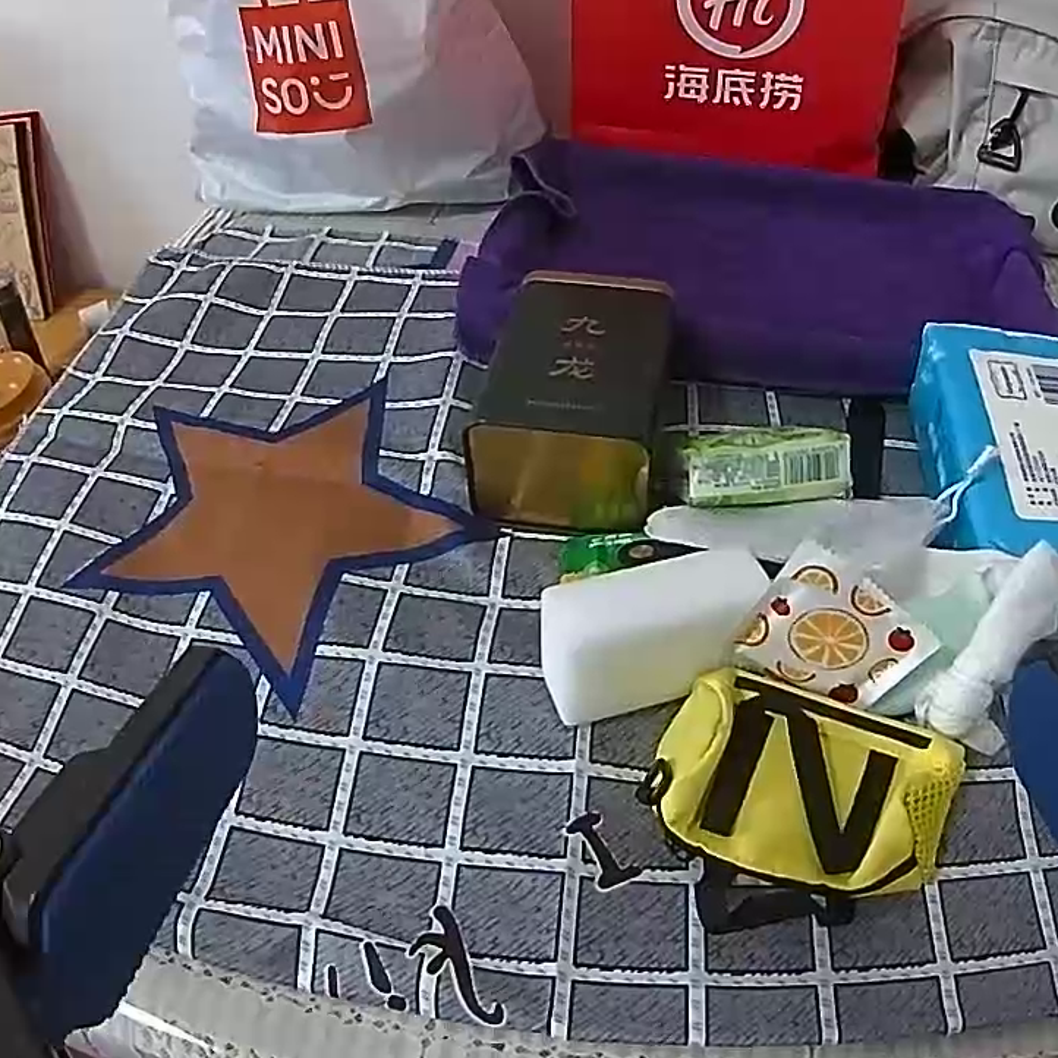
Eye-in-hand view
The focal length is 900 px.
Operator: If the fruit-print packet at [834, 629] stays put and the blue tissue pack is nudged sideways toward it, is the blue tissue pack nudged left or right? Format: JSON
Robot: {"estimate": "left"}
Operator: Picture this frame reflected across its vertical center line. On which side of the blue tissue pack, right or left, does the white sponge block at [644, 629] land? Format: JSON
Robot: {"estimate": "right"}
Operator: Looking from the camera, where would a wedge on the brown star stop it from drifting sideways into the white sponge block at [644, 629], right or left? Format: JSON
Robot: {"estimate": "right"}
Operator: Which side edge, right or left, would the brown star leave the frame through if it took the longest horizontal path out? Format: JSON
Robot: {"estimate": "right"}
